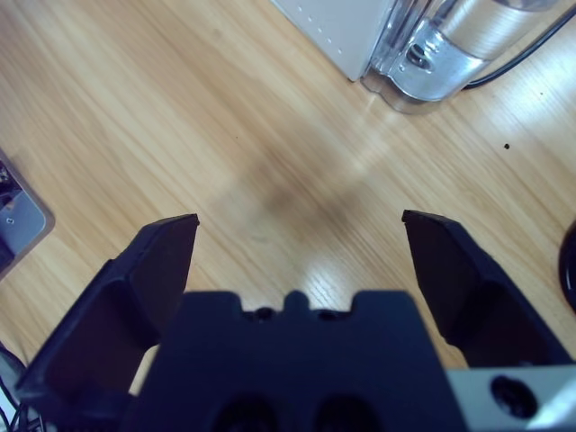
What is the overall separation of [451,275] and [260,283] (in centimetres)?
16.3

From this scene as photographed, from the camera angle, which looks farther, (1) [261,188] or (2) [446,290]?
(1) [261,188]

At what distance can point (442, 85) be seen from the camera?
190 millimetres

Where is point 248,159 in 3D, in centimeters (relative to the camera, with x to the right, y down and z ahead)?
(-4.0, -5.9, 22.9)

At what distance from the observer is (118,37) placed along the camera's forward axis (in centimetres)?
23.0

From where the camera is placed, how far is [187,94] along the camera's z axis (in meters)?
0.229

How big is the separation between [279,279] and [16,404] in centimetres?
24.5

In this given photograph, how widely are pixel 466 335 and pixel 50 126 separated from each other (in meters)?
0.324

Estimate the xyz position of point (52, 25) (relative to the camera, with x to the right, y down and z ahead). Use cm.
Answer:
(-22.0, -18.5, 22.9)

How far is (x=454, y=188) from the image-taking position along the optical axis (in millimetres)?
232

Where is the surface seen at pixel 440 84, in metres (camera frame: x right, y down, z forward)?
(0.103, -0.103, 0.188)

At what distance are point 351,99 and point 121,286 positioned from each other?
227 mm

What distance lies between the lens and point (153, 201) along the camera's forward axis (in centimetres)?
22.5

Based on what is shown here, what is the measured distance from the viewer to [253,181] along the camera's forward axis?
22.8cm

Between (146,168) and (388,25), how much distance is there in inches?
8.24

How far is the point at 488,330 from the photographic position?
0.075 meters

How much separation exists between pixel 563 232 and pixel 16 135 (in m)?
0.491

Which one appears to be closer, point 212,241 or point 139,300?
point 139,300

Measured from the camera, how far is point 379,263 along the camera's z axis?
0.751 feet

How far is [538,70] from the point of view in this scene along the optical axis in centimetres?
23.7

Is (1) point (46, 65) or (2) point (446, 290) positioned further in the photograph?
(1) point (46, 65)
